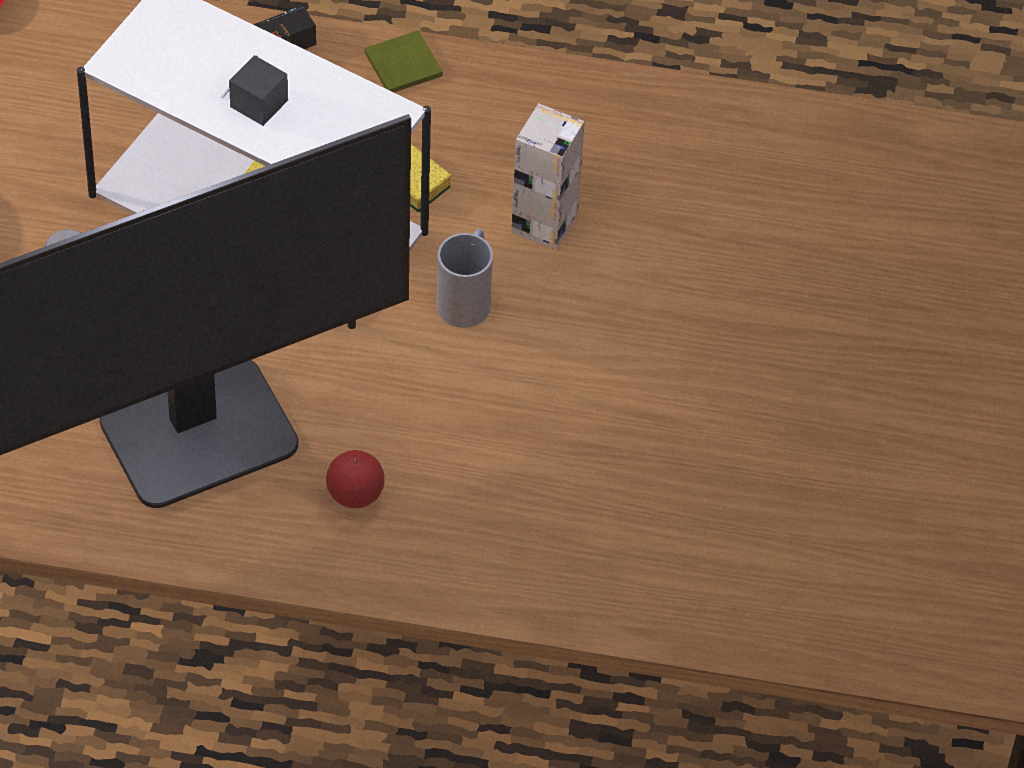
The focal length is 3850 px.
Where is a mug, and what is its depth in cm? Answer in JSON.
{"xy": [464, 279], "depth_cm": 494.7}
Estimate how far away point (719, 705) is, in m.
5.474
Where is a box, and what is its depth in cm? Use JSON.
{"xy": [547, 176], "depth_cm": 499.5}
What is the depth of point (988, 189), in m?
5.194
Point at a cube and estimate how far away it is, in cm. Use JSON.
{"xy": [258, 90], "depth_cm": 485.2}
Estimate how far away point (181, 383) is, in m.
4.810
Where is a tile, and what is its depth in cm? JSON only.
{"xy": [403, 62], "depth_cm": 528.0}
